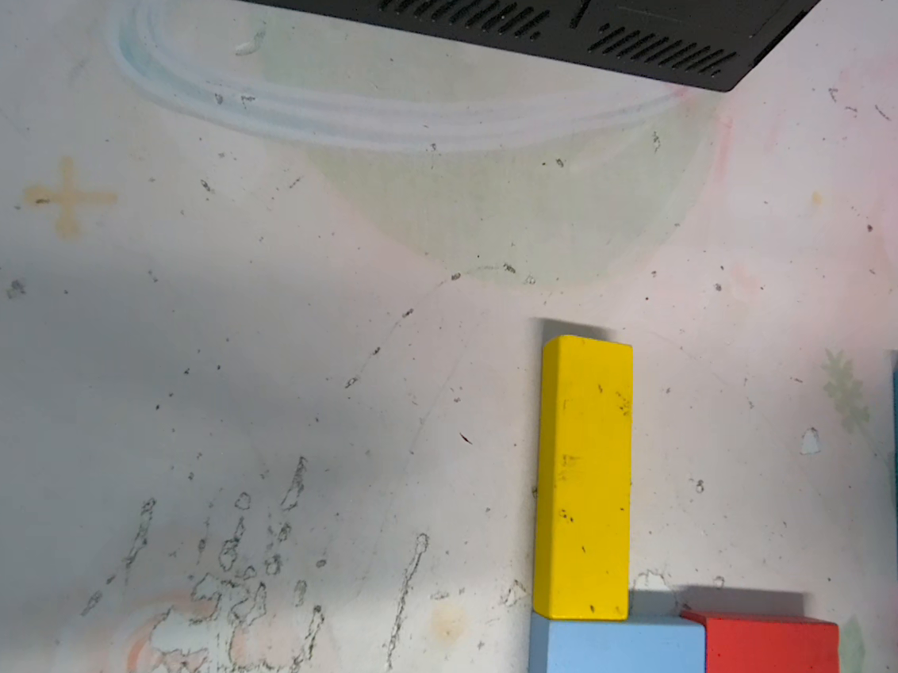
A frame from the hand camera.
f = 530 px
worn mat position in the image = <51, 411>
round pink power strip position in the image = Not in frame.
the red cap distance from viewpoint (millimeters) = Red cap not visible.
the long yellow block width across (millimeters) = 33
light blue block (x, y) = <615, 664>
